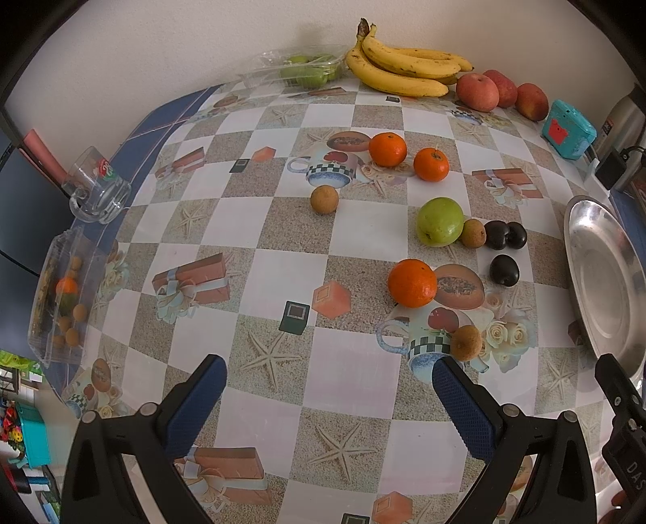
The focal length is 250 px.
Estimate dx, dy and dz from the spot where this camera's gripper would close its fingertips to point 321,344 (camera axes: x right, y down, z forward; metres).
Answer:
(-0.004, 0.011, 0.052)

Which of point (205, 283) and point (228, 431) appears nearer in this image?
point (228, 431)

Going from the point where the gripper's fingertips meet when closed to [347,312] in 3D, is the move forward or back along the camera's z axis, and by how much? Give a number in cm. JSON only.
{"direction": "forward", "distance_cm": 5.8}

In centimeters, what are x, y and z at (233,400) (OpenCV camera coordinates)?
(-7.5, 9.3, 17.3)

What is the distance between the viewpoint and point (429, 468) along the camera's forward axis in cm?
13.7

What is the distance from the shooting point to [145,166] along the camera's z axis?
314 millimetres

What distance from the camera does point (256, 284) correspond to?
206 millimetres

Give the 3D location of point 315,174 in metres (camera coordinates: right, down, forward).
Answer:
(-0.012, -0.116, 0.245)

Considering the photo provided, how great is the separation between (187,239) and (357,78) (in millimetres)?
394

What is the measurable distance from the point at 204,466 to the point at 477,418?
0.210m

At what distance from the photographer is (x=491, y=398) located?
69 millimetres

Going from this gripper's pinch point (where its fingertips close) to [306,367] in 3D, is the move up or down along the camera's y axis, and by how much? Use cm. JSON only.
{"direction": "down", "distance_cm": 2.7}

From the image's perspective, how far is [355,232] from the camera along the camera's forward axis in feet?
0.701

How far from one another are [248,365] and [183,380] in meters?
0.068

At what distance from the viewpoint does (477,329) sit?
17.2 cm

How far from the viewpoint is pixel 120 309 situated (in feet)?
0.711

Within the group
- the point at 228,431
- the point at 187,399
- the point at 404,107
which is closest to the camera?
the point at 187,399

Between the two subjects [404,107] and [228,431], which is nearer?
[228,431]

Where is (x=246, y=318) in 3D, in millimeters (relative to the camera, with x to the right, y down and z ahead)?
(-67, 28, 197)

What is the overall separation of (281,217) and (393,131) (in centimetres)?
18.0

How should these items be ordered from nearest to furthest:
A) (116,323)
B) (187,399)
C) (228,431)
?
(187,399) → (228,431) → (116,323)

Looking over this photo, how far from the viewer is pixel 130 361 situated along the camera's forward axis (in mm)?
193

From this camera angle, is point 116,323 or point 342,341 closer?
point 342,341

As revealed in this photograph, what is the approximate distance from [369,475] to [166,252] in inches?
11.34

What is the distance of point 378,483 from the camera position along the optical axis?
0.453 ft

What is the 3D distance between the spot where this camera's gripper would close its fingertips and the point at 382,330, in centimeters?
6.5

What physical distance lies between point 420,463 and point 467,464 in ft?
0.135
